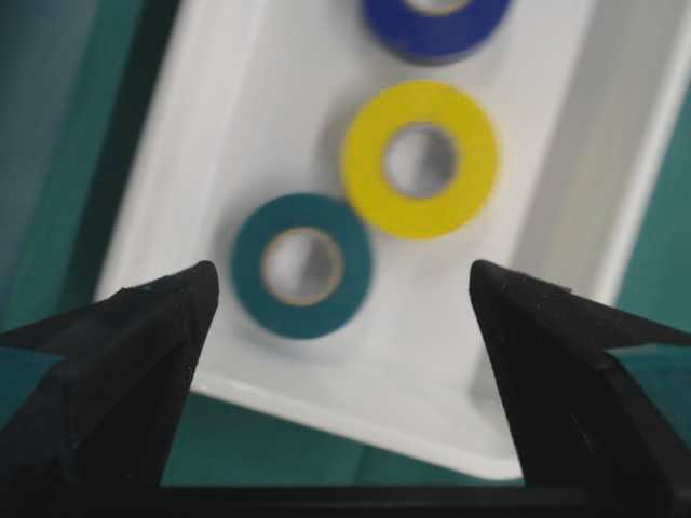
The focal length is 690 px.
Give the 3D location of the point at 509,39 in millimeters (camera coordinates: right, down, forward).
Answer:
(84, -104, 346)

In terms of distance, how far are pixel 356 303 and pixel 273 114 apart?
10.7cm

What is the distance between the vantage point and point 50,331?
0.357 ft

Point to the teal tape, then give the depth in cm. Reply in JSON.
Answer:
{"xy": [301, 264], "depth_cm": 35.7}

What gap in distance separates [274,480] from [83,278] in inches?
5.70

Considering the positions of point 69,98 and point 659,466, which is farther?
point 69,98

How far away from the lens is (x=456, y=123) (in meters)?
0.33

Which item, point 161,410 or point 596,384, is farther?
point 161,410

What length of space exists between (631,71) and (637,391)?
0.904 feet

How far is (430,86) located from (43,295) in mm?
224

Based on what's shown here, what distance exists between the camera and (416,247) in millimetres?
352

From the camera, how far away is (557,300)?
0.428 feet

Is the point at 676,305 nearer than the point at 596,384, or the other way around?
the point at 596,384

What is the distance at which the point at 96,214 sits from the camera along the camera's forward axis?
0.36 metres

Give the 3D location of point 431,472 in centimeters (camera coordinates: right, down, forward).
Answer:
(4.7, 11.5, 35.2)

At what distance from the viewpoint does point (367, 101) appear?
352 millimetres

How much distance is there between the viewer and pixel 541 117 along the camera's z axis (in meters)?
0.34

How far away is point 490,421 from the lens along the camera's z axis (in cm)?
33.8
